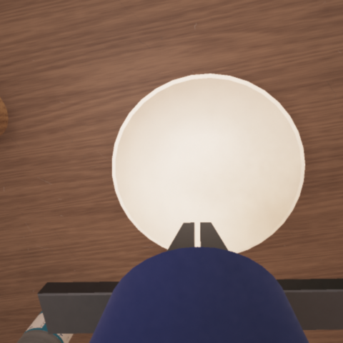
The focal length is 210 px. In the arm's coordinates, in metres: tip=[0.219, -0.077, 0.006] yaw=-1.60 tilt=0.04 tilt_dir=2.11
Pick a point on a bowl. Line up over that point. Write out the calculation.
Bowl: at (208, 161)
Where the gripper would land: (200, 177)
Error right in the picture ≈ 0.009 m
Error up in the picture ≈ 0.017 m
Picture right, in the arm's axes = (cos(yaw), sin(yaw)) = (cos(-1.60), sin(-1.60)) = (-0.029, -1.000)
Picture up, in the arm's axes = (-sin(yaw), cos(yaw)) = (1.000, -0.029)
Move = error right · picture right + error up · picture up = 0.009 · (-0.029, -1.000) + 0.017 · (1.000, -0.029) = (0.017, -0.009) m
Goal = tip + move = (0.219, -0.077) + (0.017, -0.009) = (0.236, -0.086) m
Distance to move = √(0.017² + (-0.009)²) = 0.019 m
Lined up already (within 0.02 m)? 0.019 < 0.02, so yes
